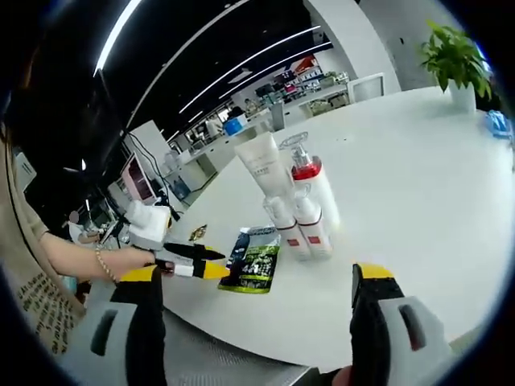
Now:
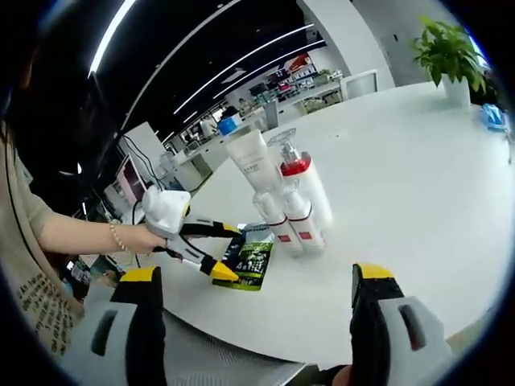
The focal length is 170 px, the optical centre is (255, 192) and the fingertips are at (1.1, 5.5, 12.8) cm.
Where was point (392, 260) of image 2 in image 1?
[397, 264]
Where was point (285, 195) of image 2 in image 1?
[295, 199]
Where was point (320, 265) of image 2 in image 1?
[328, 270]
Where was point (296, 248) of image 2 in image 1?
[304, 252]
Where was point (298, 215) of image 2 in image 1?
[309, 219]
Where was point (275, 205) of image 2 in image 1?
[285, 209]
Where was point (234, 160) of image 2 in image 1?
[244, 162]
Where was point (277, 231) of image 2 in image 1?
[286, 235]
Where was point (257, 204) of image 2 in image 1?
[267, 208]
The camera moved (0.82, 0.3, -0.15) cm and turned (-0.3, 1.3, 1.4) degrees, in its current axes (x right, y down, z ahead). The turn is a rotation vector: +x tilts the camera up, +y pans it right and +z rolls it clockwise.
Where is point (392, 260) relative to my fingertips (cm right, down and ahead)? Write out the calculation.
Same point in image 1: (397, 264)
Lens distortion: too large to triangulate
Estimated depth ≈ 14.7 cm
Right of the camera ≈ 17.0 cm
Down from the camera ≈ 8.5 cm
Offset = (right, down, depth) - fingertips = (17.0, 8.5, 14.7) - (1.1, 5.5, 12.8) = (15.9, 3.0, 1.9) cm
Between the fingers? no
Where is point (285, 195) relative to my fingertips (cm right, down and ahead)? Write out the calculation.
Same point in image 1: (295, 199)
Lens distortion: small
With the camera's turn undone = (295, 199) rotated by (0.3, -1.3, -1.4) degrees = (291, 197)
Disparity in x = 291 - 285 = 6 px, too small to triangulate
Estimated depth ≈ 18.7 cm
Right of the camera = (x - centre x) × depth / focal length = (285 - 255) × 18.7 / 170 = 3.3 cm
Down from the camera = (y - centre y) × depth / focal length = (195 - 192) × 18.7 / 170 = 0.3 cm
Offset = (right, down, depth) - fingertips = (3.3, 0.3, 18.7) - (1.1, 5.5, 12.8) = (2.2, -5.2, 5.9) cm
Between the fingers? no
